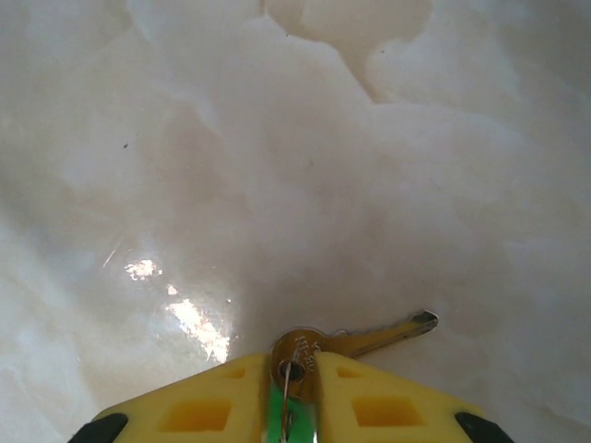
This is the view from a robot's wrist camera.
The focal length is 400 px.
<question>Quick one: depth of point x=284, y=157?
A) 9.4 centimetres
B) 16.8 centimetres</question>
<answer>A</answer>
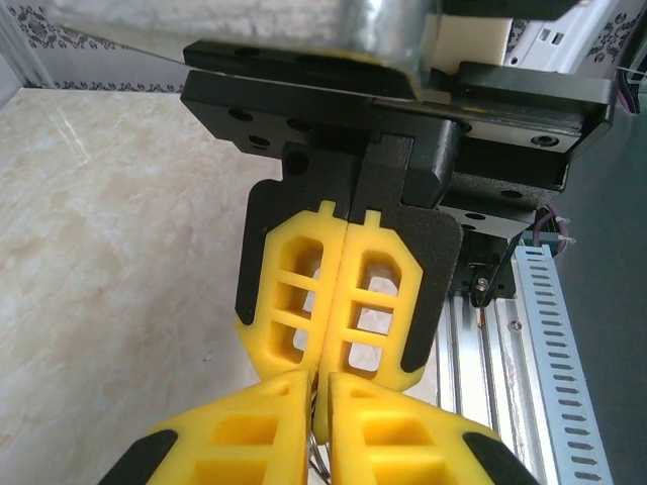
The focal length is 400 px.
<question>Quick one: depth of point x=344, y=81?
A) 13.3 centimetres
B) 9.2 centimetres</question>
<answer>B</answer>
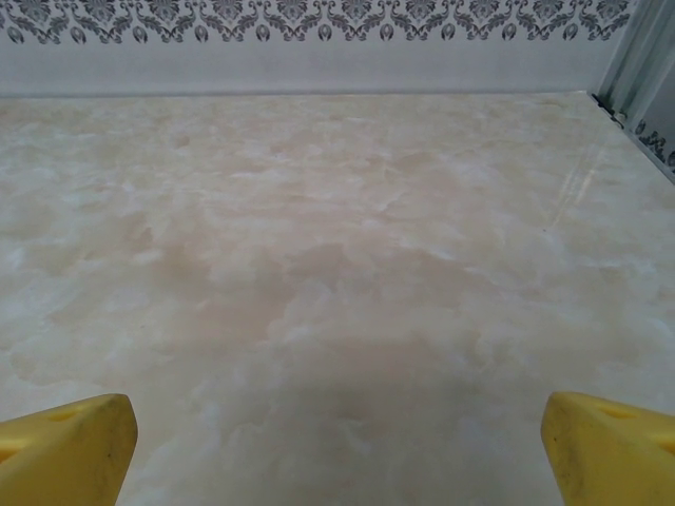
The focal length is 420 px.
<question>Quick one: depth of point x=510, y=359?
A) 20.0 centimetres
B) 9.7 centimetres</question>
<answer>A</answer>
